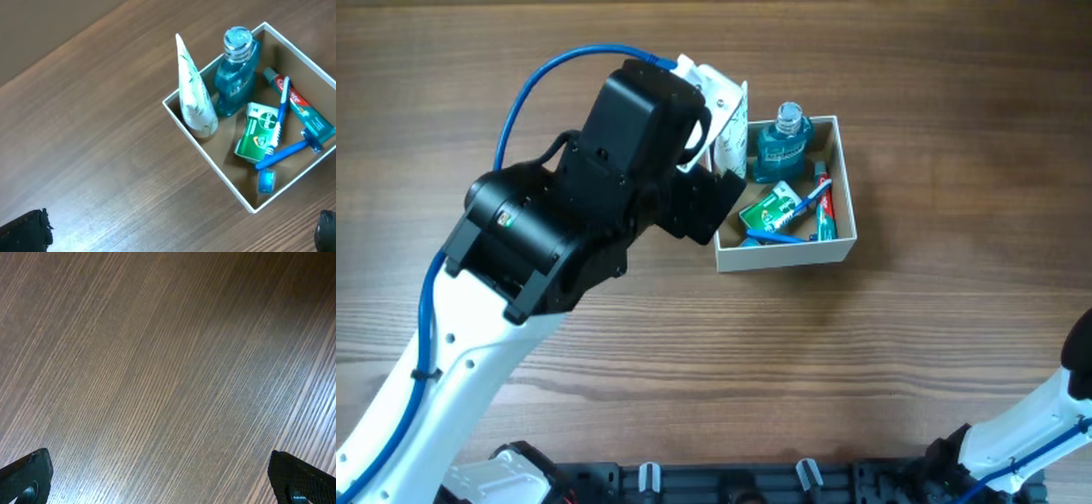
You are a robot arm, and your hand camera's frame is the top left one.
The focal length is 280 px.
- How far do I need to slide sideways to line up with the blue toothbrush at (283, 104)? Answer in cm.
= right 15.1
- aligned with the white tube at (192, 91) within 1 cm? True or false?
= false
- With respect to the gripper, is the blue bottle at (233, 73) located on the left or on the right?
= right
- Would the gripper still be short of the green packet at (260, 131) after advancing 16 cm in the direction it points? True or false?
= true
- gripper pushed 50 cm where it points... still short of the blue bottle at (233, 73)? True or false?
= false
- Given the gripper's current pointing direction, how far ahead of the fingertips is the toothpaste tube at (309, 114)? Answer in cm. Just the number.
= 32.2
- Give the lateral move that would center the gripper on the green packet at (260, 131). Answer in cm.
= right 11.5
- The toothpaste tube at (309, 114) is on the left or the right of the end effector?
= right
